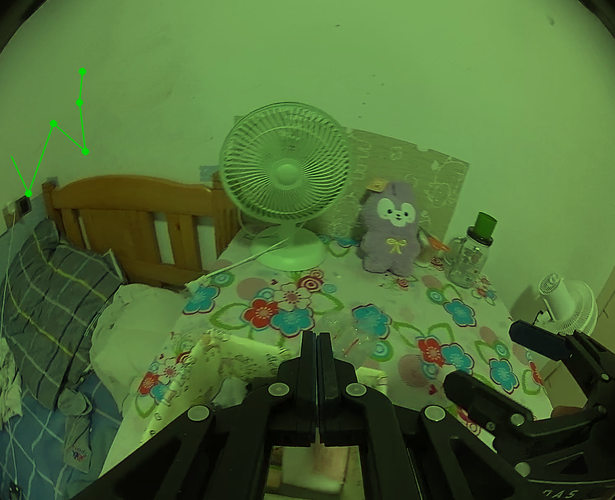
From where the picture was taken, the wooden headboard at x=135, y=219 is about 67.7cm away.
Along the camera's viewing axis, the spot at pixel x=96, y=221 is 69.2cm out.
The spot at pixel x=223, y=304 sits 42.0cm from the camera.
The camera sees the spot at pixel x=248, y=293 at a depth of 45.2cm.
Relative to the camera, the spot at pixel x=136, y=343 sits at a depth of 38.9cm.
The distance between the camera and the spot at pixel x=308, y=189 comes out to 40.3cm.
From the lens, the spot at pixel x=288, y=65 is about 47.7cm away.
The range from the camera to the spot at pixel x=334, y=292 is 48.4cm.
